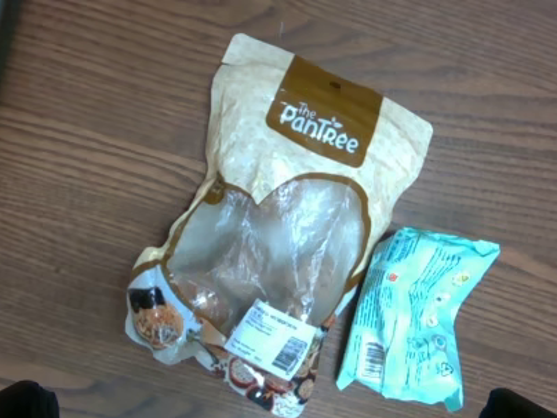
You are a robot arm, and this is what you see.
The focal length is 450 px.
approach-axis distance from fingertips to the teal packet @ (430, 264): 182 mm
sideways move to the brown Pantree pouch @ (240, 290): 14 mm left
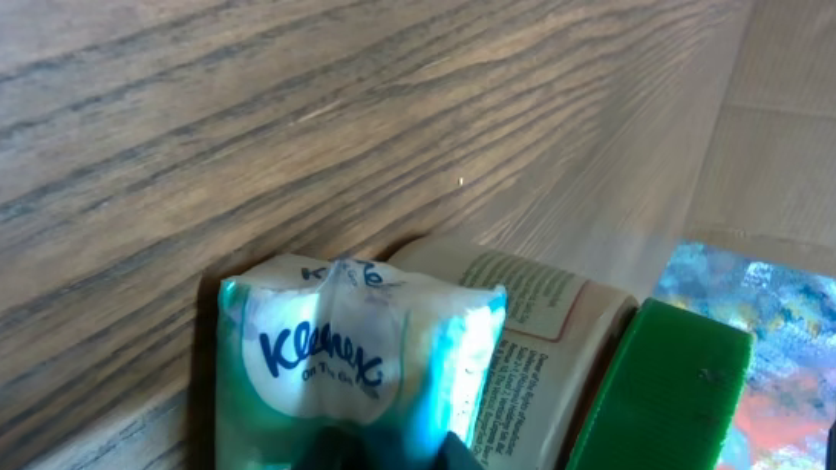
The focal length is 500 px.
sideways move to the mint green plastic pack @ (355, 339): 5 mm left
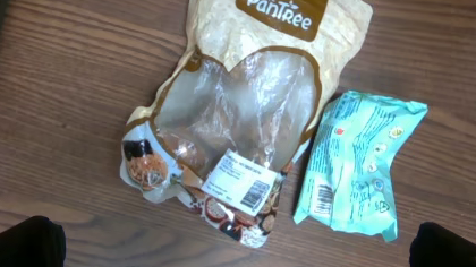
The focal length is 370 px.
sideways move to the PanTree pouch @ (214, 140): 14 mm left
